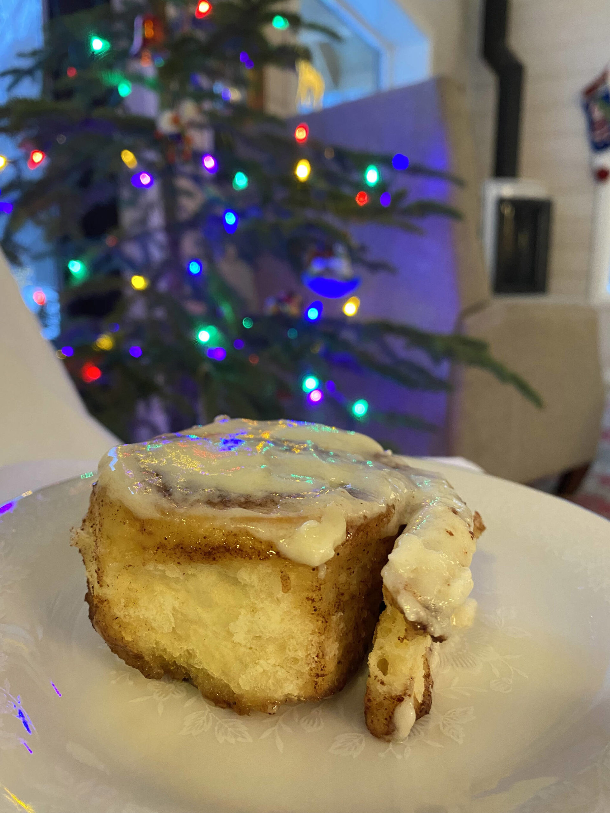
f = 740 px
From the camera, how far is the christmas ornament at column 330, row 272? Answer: 0.938 m.
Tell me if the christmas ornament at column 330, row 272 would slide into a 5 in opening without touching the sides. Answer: Yes.
